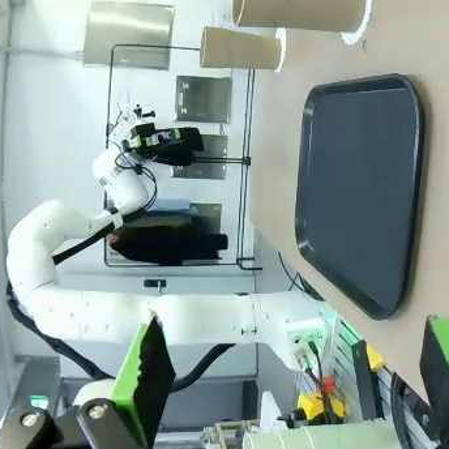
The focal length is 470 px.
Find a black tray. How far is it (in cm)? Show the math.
Pixel: (363, 128)
Endpoints: (351, 298), (367, 78)
Size in pixels = sqrt((367 - 351)^2 + (298 - 78)^2) = 221 px
Physical size: about 26.1 cm
Distance = focal length * physical size / size in pixels = 470 * 26.1 / 221 = 55.5 cm
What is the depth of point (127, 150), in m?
1.116
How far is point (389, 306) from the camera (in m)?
0.489
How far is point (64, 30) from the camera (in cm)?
375.4
